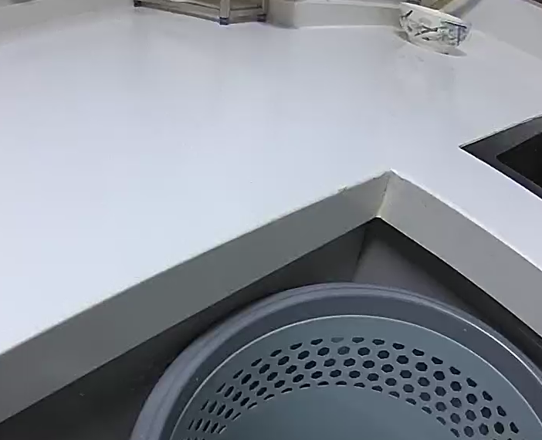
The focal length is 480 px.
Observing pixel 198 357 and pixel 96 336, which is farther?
pixel 198 357

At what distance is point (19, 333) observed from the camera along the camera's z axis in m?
0.149

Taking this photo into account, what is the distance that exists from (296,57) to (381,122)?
17.1cm

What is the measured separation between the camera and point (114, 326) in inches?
7.06

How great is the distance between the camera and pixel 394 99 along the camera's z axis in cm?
41.7

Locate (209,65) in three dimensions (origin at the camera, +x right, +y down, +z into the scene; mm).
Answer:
(-53, -149, 432)

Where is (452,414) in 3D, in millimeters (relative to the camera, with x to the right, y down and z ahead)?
(137, 132, 307)

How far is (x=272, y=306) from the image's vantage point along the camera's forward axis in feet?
0.870

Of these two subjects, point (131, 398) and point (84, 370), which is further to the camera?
point (131, 398)

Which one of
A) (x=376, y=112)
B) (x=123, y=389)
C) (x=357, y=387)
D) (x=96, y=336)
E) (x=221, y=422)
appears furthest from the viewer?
(x=376, y=112)

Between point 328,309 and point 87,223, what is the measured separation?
0.499 ft

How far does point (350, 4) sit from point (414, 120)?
410mm

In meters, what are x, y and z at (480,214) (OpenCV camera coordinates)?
(0.126, -0.009, 0.267)

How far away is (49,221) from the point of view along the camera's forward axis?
205 millimetres

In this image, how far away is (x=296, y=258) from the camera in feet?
0.854

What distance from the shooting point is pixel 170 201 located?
0.751 feet

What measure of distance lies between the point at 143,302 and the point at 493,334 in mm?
218

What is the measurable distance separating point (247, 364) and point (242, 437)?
0.254 feet

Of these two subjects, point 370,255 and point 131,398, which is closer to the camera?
point 131,398

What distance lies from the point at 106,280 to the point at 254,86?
25.8 cm

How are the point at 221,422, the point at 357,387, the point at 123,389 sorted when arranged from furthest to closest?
the point at 357,387
the point at 221,422
the point at 123,389

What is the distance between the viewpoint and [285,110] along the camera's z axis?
0.347 meters

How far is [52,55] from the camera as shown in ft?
1.481
